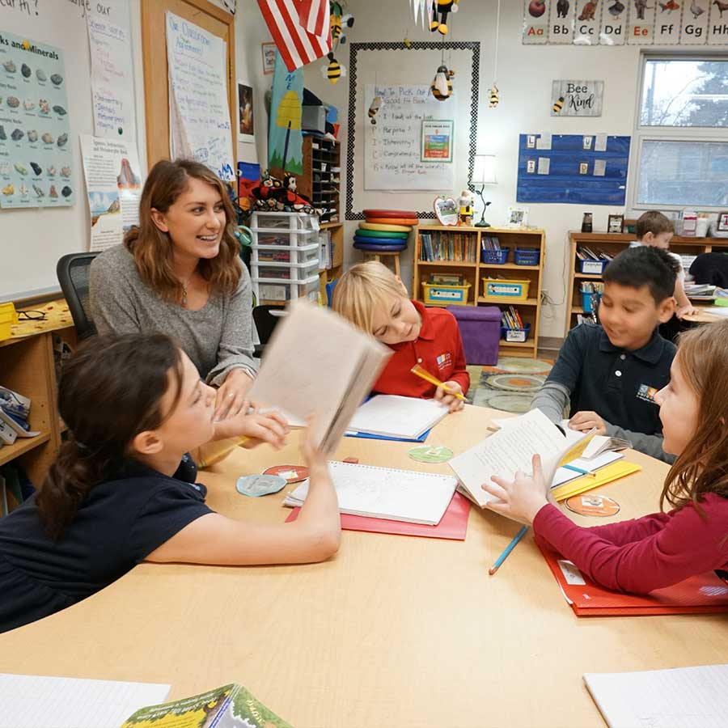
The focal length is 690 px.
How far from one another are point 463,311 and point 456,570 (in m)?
4.11

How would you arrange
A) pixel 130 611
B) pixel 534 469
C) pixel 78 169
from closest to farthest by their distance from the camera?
pixel 130 611, pixel 534 469, pixel 78 169

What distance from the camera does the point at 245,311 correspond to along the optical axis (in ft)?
6.78

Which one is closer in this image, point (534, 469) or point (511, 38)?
point (534, 469)

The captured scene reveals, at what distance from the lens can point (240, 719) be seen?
27.3 inches

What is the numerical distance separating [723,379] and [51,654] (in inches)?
36.2

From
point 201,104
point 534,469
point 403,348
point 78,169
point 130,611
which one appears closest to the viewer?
point 130,611

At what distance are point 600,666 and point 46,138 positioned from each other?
2.45 meters

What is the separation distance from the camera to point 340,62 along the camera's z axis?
5.50 meters

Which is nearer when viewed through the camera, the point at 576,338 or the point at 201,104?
the point at 576,338

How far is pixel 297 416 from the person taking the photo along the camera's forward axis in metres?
1.10

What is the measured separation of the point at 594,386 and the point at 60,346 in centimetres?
177

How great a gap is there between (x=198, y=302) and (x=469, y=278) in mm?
4068

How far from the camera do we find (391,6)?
5.33 metres

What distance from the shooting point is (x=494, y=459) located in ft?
4.27

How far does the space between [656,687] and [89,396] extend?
0.84 m

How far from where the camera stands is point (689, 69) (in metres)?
5.29

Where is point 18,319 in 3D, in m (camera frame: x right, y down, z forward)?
(-1.11, -0.14, 2.20)

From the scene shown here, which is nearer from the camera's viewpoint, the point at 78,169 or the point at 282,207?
the point at 78,169

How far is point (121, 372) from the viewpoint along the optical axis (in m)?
1.03

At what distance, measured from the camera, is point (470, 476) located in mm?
1271

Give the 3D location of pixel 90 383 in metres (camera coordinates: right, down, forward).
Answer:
(-0.41, 0.03, 1.02)

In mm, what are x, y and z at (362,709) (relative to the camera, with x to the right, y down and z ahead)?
(-1, 373, 742)
